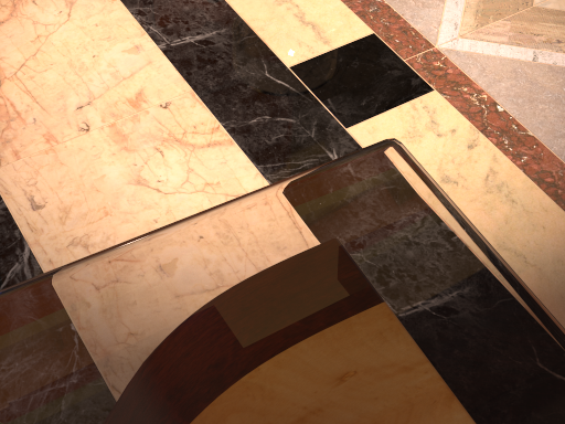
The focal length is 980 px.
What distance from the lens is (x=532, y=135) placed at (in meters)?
2.17

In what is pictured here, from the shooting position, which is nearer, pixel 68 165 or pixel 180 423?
pixel 180 423

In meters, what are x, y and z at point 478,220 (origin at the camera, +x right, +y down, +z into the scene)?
(0.39, 0.02, 2.01)

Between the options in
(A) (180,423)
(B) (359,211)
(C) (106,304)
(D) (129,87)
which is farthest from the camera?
(D) (129,87)

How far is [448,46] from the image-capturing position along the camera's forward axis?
236 centimetres

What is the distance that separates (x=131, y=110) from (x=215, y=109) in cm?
19

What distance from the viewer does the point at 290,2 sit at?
8.07ft

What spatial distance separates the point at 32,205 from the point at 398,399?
108 centimetres

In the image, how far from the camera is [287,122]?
218 cm

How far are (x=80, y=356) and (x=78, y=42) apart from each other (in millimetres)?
1312

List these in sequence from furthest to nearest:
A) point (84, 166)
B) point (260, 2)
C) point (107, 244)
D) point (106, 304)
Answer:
point (260, 2) → point (84, 166) → point (107, 244) → point (106, 304)

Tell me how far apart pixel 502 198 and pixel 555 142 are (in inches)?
8.3

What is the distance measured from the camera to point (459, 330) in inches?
48.9

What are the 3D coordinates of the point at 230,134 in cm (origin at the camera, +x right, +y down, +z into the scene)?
(-12, -17, 215)

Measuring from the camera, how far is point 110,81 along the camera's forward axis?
2261 mm

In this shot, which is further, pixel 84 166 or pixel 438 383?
pixel 84 166

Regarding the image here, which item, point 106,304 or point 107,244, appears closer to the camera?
point 106,304

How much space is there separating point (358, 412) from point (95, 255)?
0.41m

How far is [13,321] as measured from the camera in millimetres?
1234

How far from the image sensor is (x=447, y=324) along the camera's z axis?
1248 millimetres

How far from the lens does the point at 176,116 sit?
2.19 metres

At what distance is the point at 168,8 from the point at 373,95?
1.92 ft

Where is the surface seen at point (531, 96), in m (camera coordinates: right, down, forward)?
(0.56, -0.26, 2.25)
